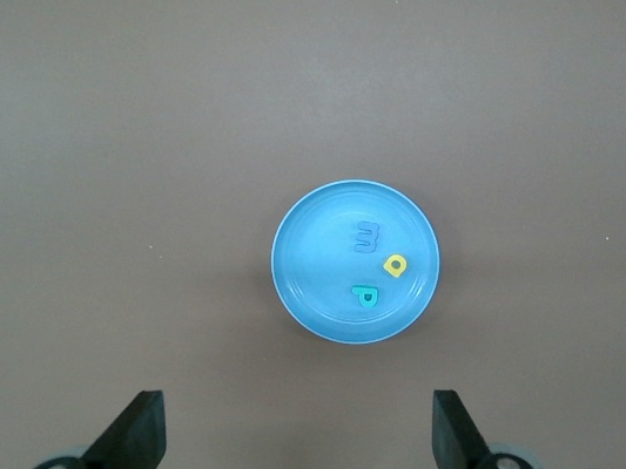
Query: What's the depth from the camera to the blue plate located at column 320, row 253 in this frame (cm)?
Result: Around 55.6 cm
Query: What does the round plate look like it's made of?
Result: Probably plastic
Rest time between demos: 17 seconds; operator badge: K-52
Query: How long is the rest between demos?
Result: 17 seconds
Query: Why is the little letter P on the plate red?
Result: The letter P isn't red; it's a teal green.
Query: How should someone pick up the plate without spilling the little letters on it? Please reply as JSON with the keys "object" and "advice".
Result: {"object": "plate", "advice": "Grip it by the rim and keep it level so the letters don't slide off."}
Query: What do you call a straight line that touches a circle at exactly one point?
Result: A tangent
